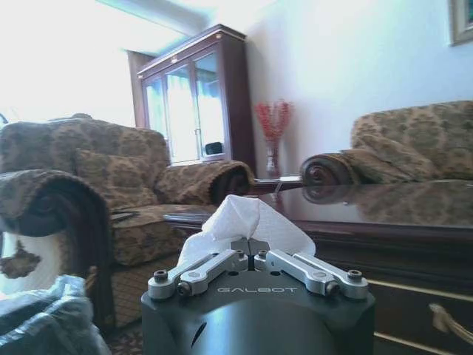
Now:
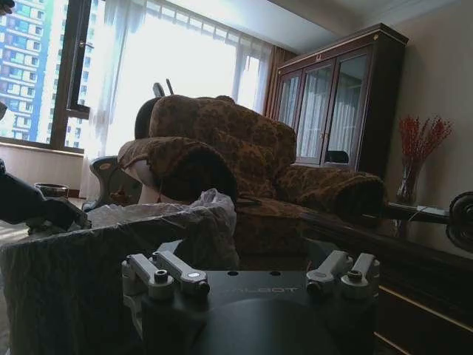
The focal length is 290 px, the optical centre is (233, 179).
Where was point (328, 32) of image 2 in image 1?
[178, 33]
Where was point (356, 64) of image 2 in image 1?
[209, 62]
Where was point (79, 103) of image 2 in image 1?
out of view
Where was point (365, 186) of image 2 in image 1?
[231, 173]
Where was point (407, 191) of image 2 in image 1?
[275, 166]
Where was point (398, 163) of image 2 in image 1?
[263, 143]
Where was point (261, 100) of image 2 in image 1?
[128, 106]
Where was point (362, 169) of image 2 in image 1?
[235, 155]
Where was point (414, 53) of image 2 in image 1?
[253, 47]
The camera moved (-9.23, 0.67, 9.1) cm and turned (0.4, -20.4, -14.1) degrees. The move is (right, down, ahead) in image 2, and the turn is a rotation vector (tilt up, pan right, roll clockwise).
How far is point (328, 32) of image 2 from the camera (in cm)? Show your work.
Same point in image 1: (178, 33)
Lens distortion: small
Corrected for the turn = (178, 33) rotated by (-0.4, 20.4, 14.1) degrees = (319, 37)
Parallax in x = 319 - 328 = -9 px, too small to triangulate
Depth by eye ≈ 319.4 cm
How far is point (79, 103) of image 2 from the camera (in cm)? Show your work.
Same point in image 1: out of view, so can't triangulate
Depth by eye ≈ 310.5 cm
